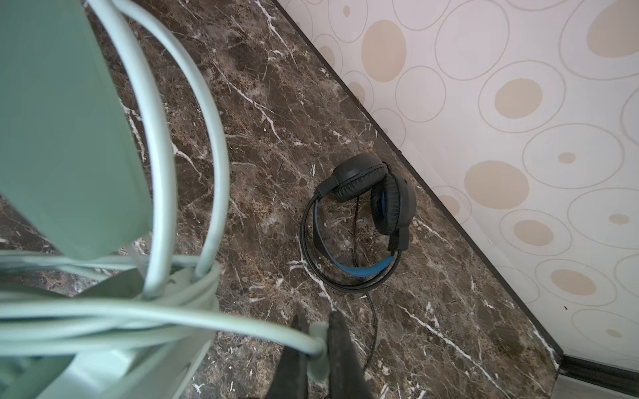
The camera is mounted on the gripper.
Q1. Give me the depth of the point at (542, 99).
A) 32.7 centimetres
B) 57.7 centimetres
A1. A

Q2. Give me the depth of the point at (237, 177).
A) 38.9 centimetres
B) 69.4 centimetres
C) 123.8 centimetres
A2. A

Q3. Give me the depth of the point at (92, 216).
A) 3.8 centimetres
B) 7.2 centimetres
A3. B

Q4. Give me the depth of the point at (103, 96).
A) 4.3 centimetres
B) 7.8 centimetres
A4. B

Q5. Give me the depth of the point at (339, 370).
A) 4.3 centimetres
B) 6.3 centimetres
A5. B

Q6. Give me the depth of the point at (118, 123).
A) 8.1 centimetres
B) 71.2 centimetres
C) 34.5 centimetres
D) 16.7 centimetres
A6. A

